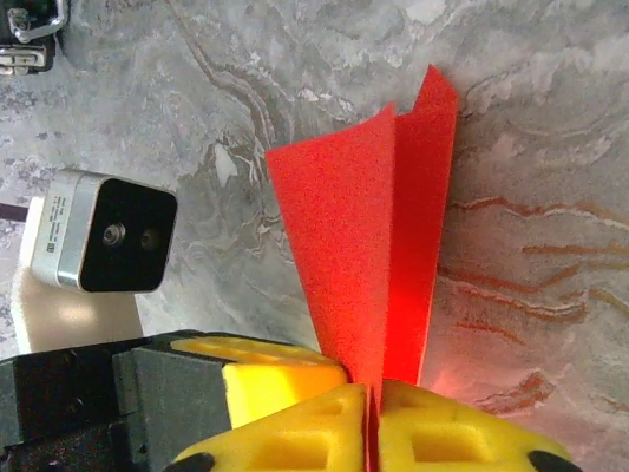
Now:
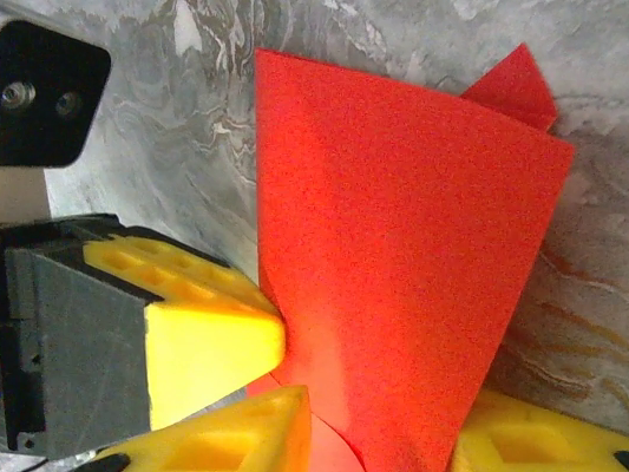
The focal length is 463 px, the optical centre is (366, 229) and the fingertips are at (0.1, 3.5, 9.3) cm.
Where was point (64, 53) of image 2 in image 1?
[142, 199]
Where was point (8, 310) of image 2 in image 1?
[118, 409]
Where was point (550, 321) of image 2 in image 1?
[534, 261]
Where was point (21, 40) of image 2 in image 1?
[113, 192]
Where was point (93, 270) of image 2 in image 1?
[179, 351]
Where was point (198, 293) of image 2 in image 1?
[267, 358]
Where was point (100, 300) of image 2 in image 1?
[187, 373]
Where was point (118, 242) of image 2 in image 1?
[199, 339]
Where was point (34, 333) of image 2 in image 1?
[139, 424]
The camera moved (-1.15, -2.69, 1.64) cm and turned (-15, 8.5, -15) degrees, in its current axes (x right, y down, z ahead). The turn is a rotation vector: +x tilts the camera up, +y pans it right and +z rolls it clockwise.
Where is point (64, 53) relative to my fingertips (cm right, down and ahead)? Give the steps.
Same point in image 1: (142, 199)
Lens distortion: small
With the camera's turn undone = (142, 199) rotated by (15, -8.5, 15) degrees = (65, -14)
Parallax in y = -14 - 53 = -67 px
Pixels from centre = -14 - 229 = -243 px
Depth = (focal length · move down - pixels from centre · move ahead) / parallax = (463 · (-2.69) - (-243) · 1.64) / (-67) = (-1245.47 - (-398.52)) / (-67) = -846.95 / (-67) = 12.6 cm
Right of the camera = (x - centre x) · depth / focal length = (64 - 366) · 12.6 / 463 = -8.2 cm
Down from the camera = (y - centre y) · depth / focal length = (53 - 229) · 12.6 / 463 = -4.8 cm
Offset = (right, down, depth) - fingertips = (-8.2, -4.8, 12.6) - (0.1, 3.5, 9.3) = (-8.3, -8.3, 3.3) cm
Is that point where the fingertips would close? no
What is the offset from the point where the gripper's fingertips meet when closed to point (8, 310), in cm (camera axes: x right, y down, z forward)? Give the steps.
Same point in image 1: (118, 409)
Lens distortion: small
With the camera's turn undone = (118, 409) rotated by (15, -8.5, 15) degrees = (11, 211)
Parallax in y = 211 - 310 = -99 px
Pixels from centre = 211 - 229 = -18 px
Depth = (focal length · move down - pixels from centre · move ahead) / parallax = (463 · (-2.69) - (-18) · 1.64) / (-99) = (-1245.47 - (-29.52)) / (-99) = -1215.95 / (-99) = 12.3 cm
Right of the camera = (x - centre x) · depth / focal length = (8 - 366) · 12.3 / 463 = -9.5 cm
Down from the camera = (y - centre y) · depth / focal length = (310 - 229) · 12.3 / 463 = 2.2 cm
Offset = (right, down, depth) - fingertips = (-9.5, 2.2, 12.3) - (0.1, 3.5, 9.3) = (-9.6, -1.3, 3.0) cm
Is that point where the fingertips would close? no
